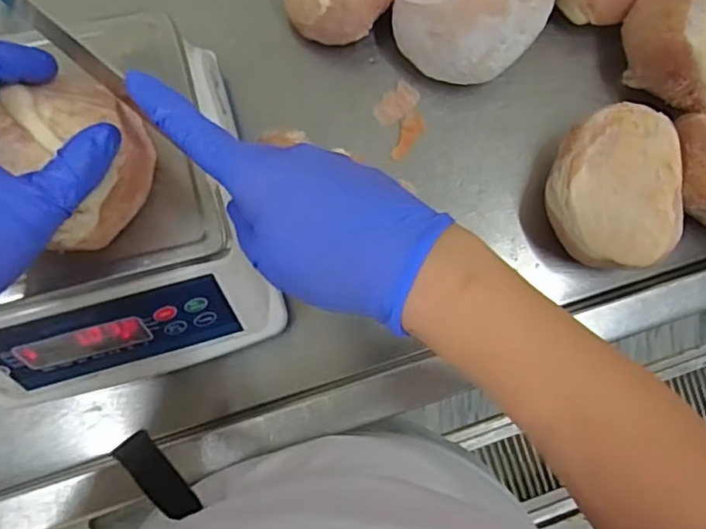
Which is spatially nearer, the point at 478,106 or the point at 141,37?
the point at 141,37

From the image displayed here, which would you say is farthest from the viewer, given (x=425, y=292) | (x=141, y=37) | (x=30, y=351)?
(x=30, y=351)

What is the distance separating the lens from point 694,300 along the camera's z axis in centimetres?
50.1

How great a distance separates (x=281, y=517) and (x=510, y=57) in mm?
426

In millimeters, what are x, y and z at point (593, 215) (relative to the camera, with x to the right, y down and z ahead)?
(202, -41, 480)

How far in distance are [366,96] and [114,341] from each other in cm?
30.7

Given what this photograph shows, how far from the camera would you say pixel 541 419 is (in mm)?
268

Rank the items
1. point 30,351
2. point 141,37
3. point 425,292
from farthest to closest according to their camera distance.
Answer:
point 30,351
point 141,37
point 425,292

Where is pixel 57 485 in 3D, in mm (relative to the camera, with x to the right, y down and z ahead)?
(-223, 173, 510)

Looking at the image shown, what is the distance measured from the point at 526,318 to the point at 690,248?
15.66 inches

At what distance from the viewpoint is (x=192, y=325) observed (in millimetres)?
489

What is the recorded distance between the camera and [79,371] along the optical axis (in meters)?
0.500

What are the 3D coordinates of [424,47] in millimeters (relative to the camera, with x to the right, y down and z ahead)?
(66, -188, 526)

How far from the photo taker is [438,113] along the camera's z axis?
0.580 m

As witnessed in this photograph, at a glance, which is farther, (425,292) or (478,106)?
(478,106)

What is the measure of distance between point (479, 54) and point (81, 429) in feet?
1.563

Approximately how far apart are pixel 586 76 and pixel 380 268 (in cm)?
44.0

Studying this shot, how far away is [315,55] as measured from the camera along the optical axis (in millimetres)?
594

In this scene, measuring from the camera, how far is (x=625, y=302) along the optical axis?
52.0cm

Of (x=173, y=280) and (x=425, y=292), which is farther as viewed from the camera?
(x=173, y=280)

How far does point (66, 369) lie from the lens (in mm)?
499

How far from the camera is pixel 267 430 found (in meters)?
0.501

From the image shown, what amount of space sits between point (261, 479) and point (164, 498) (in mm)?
60
